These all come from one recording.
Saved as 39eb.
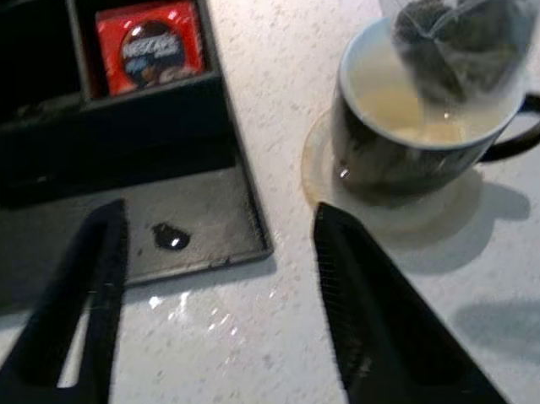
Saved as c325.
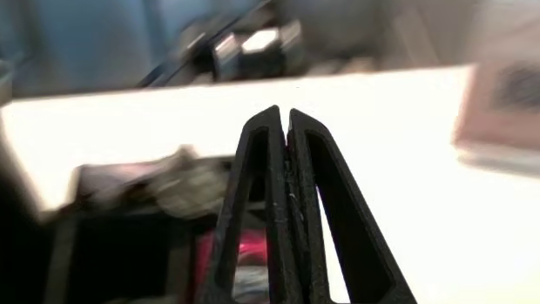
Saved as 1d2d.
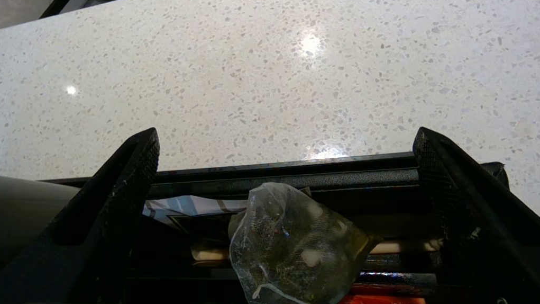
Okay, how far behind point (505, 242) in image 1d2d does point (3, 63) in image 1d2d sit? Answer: about 9.9 inches
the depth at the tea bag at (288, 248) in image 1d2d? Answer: about 4.6 inches
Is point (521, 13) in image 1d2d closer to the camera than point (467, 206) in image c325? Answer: yes
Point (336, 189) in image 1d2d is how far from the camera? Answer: about 5.3 inches
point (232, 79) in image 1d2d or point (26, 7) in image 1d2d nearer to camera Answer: point (232, 79) in image 1d2d
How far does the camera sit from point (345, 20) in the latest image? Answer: about 10.4 inches
